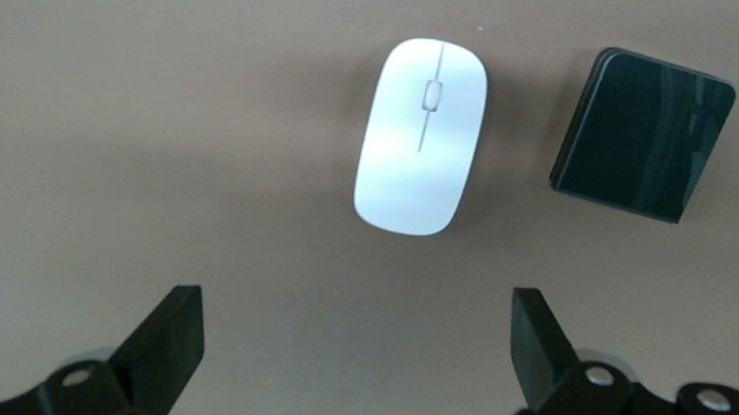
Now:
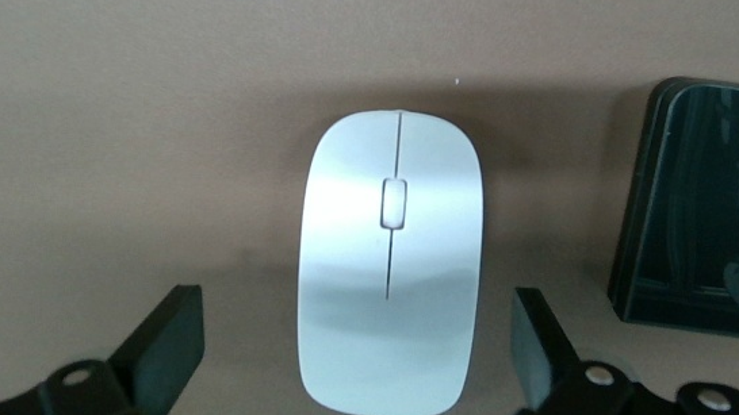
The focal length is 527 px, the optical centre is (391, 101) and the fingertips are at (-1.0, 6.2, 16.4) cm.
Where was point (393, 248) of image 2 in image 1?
[427, 122]
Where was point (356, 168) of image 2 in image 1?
[412, 71]
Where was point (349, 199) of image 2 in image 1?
[405, 89]
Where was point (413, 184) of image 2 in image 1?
[446, 86]
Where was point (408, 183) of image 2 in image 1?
[443, 85]
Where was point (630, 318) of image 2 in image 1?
[560, 187]
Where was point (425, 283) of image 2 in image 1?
[443, 145]
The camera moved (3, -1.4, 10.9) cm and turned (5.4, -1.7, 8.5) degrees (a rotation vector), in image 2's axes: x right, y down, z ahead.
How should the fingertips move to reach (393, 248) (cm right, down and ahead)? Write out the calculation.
In image 1: (427, 122)
Lens distortion: small
With the camera's turn undone = (427, 122) rotated by (-5.4, 1.7, -8.5) degrees = (449, 165)
Parallax in y = 165 - 248 = -83 px
Pixels from centre = 165 - 101 = 64 px
Depth = (focal length × move down - pixels from centre × move ahead) / parallax = (527 × (-1.4) - 64 × 10.9) / (-83) = (-737.8 - 697.6) / (-83) = -1435.4 / (-83) = 17.3 cm
Right of the camera = (x - centre x) × depth / focal length = (393 - 391) × 17.3 / 527 = 0.1 cm
Down from the camera = (y - centre y) × depth / focal length = (248 - 101) × 17.3 / 527 = 4.8 cm
From the fingertips = (right, down, depth) - fingertips = (0.1, 4.8, 17.3) - (-1.0, 6.2, 16.4) = (1.1, -1.4, 0.9) cm
Between the fingers? maybe
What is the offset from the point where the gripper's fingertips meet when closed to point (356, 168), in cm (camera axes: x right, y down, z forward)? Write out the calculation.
In image 1: (412, 71)
Lens distortion: small
With the camera's turn undone = (412, 71) rotated by (-5.4, 1.7, -8.5) degrees = (427, 117)
Parallax in x = 427 - 356 = 71 px
Pixels from centre = 427 - 391 = 36 px
Depth = (focal length × move right - pixels from centre × move ahead) / parallax = (527 × 3 - 36 × 10.9) / 71 = (1581 - 392.4) / 71 = 1188.6 / 71 = 16.7 cm
Right of the camera = (x - centre x) × depth / focal length = (356 - 391) × 16.7 / 527 = -1.1 cm
Down from the camera = (y - centre y) × depth / focal length = (168 - 101) × 16.7 / 527 = 2.1 cm
From the fingertips = (right, down, depth) - fingertips = (-1.1, 2.1, 16.7) - (-1.0, 6.2, 16.4) = (-0.1, -4.1, 0.3) cm
Between the fingers? no
